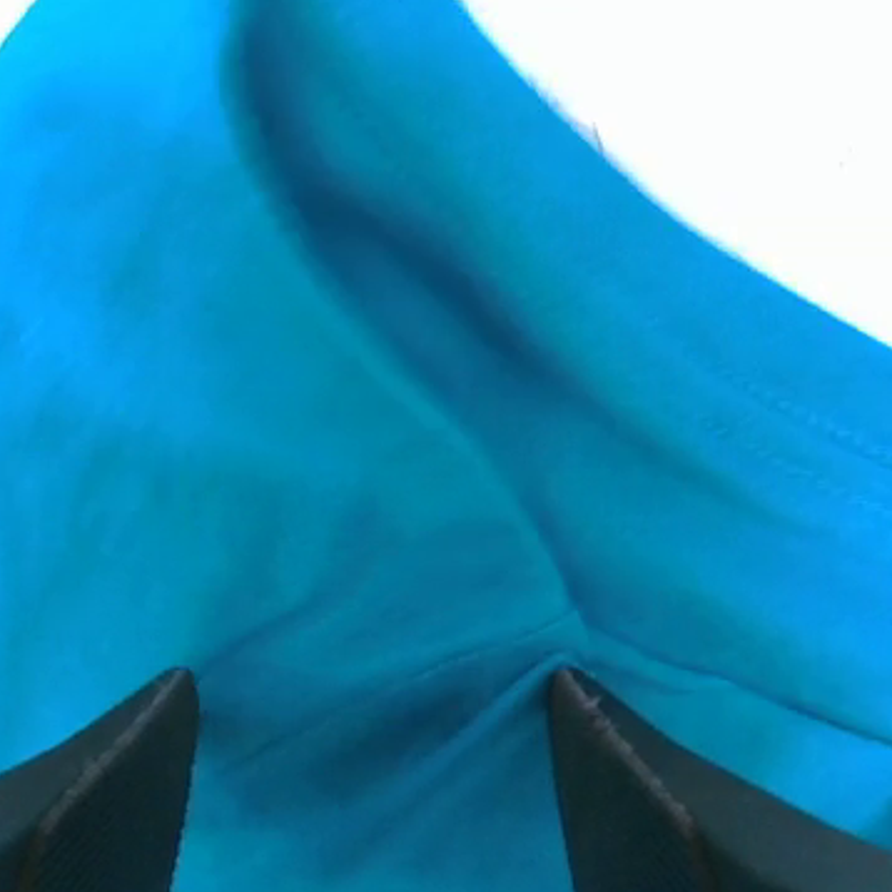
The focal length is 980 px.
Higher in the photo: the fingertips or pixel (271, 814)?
the fingertips
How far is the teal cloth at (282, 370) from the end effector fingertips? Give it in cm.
approximately 4.9 cm
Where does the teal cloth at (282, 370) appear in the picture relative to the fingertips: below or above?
above
